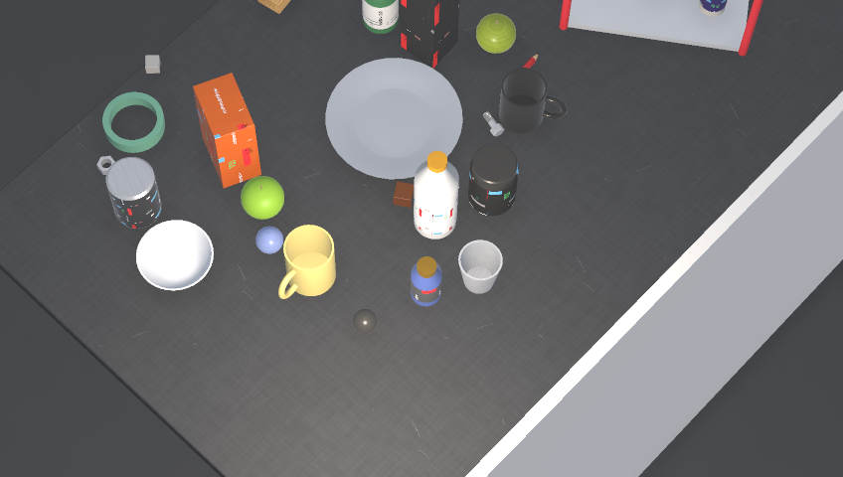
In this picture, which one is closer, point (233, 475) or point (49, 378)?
point (233, 475)

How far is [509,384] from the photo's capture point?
10.098 ft

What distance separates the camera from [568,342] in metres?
3.107

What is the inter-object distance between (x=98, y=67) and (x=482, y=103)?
124.7cm

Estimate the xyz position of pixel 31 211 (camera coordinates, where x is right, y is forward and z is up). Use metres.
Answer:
(-0.612, 3.190, 0.043)

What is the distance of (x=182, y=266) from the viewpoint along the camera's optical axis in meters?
3.149

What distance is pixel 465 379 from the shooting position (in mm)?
3081

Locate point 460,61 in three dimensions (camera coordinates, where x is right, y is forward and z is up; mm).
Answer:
(64, 3309, 289)

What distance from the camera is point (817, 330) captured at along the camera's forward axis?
401.7cm

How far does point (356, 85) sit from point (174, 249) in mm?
400

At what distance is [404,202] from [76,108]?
1.248 metres

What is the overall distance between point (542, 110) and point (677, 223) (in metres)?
0.277

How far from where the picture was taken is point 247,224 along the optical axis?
3.184 m

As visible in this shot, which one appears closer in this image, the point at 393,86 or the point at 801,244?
the point at 393,86

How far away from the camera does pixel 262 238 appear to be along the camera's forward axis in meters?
3.130

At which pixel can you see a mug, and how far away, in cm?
[308, 261], 315.4 cm

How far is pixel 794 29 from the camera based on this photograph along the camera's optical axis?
3.341m

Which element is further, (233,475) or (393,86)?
(393,86)
